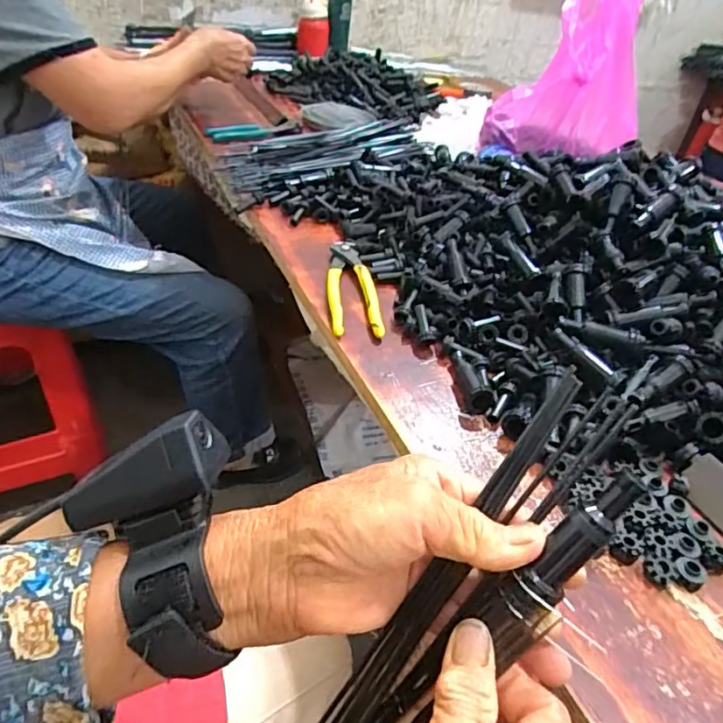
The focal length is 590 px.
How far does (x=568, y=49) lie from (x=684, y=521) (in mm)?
682

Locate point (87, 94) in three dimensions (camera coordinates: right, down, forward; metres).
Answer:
(-0.351, -0.342, 0.747)

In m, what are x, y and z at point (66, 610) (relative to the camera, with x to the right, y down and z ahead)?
(-0.117, 0.099, 0.239)

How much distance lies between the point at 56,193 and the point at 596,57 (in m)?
0.82

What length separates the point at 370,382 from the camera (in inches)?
19.44

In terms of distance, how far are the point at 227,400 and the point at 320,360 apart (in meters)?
0.63

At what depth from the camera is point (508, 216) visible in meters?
0.63

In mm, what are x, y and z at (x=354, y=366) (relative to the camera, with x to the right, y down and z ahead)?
(-5, 4, 511)

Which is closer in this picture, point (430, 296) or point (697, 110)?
point (430, 296)

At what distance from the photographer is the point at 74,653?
0.23 m

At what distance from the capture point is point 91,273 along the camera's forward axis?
92.0 cm

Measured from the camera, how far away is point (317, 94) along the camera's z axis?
119.1cm

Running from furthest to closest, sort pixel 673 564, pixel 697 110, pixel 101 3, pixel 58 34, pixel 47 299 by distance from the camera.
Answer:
pixel 697 110 → pixel 101 3 → pixel 47 299 → pixel 58 34 → pixel 673 564

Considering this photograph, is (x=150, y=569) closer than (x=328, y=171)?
Yes

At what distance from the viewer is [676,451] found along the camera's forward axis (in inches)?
17.57

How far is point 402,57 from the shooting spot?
66.03 inches

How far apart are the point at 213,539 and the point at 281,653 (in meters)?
0.30

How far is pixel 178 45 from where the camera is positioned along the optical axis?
92.3cm

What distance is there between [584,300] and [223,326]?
2.185ft

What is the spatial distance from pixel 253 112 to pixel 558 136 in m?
0.55

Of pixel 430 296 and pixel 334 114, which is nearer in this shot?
pixel 430 296

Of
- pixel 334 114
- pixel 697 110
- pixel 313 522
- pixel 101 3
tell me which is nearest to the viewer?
pixel 313 522

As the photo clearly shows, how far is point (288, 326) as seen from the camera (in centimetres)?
189.1
